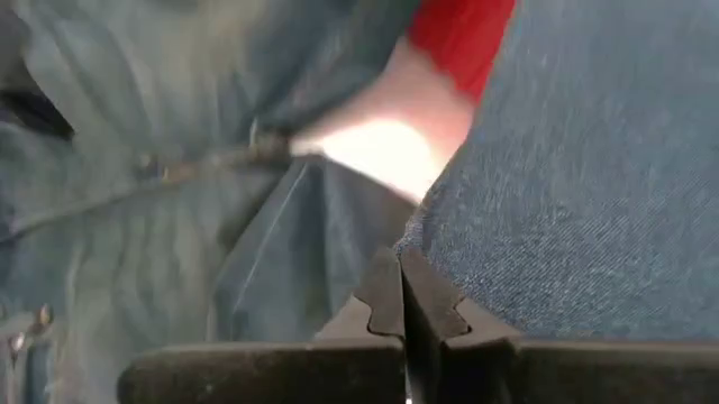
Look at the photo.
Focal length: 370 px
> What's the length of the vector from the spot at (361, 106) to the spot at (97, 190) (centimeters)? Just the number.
27.2
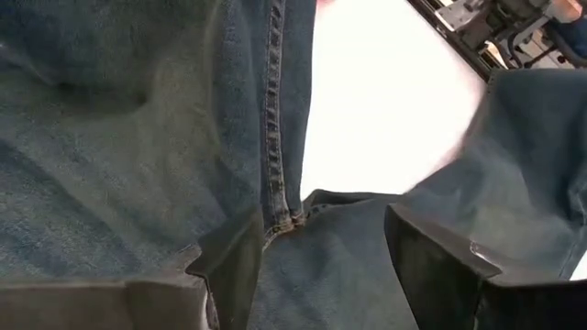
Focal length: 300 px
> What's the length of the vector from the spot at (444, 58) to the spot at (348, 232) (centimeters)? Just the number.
42.9
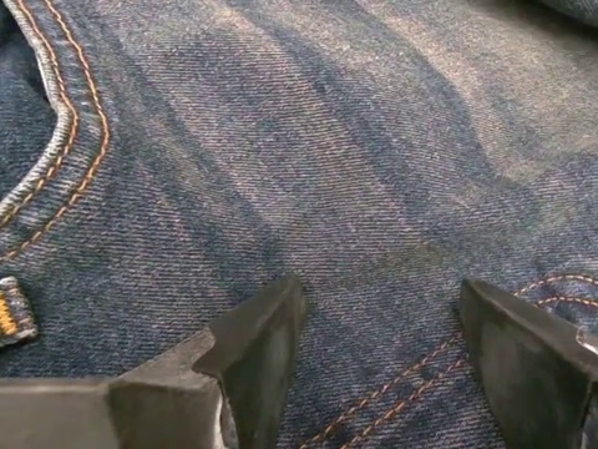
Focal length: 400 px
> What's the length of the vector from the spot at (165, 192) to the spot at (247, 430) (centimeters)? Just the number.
6.7
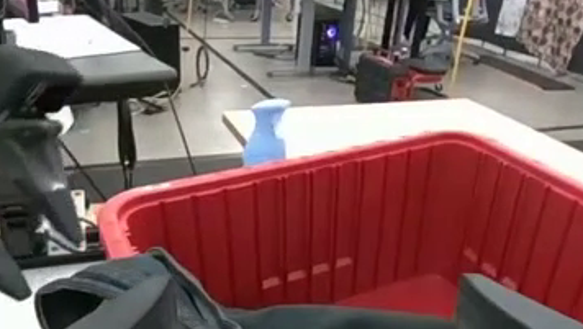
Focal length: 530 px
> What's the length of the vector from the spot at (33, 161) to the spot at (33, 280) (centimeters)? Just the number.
43.6
